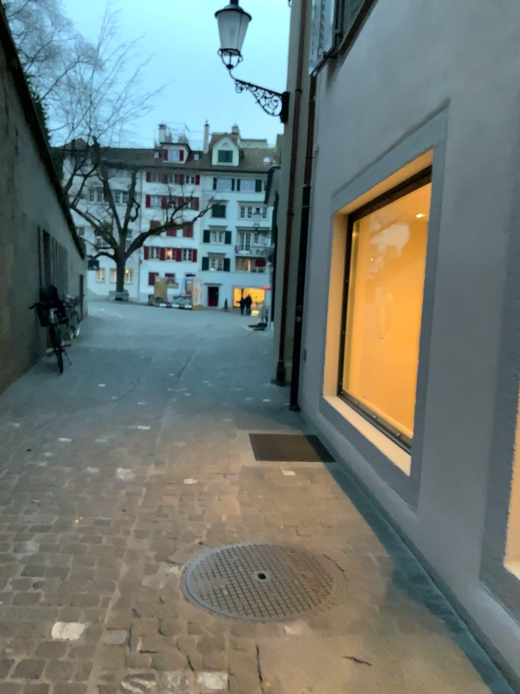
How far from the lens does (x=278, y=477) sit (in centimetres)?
408

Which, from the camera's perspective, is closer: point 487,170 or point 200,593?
point 487,170

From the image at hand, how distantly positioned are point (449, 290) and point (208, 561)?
168 cm

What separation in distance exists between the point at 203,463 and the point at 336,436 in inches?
41.8

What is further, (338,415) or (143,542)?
(338,415)

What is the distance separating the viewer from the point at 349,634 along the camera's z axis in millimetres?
2221

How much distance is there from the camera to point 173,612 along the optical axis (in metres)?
2.33

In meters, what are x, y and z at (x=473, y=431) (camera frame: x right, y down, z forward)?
(0.84, 0.36, 2.27)

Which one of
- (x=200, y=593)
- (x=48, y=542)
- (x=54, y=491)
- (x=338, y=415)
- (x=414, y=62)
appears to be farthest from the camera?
(x=338, y=415)

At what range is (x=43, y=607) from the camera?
2.30 meters

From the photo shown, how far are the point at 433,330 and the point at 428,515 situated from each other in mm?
857

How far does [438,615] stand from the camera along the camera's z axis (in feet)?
7.72

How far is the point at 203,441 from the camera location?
4.91 meters

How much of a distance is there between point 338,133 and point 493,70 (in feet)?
9.37

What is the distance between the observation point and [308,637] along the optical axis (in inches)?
86.4

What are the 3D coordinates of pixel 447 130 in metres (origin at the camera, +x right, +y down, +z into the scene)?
(0.85, -0.95, 2.64)

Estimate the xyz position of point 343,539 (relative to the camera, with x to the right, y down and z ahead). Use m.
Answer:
(0.45, 1.05, 3.06)

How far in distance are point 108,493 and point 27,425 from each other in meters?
1.60

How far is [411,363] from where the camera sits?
379 centimetres

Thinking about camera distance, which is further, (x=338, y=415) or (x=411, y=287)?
(x=338, y=415)

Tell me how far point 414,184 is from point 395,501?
1.83 metres

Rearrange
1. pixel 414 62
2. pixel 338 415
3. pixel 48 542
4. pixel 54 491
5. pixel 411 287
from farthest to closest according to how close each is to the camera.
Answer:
pixel 338 415
pixel 411 287
pixel 54 491
pixel 414 62
pixel 48 542

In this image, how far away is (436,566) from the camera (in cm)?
259
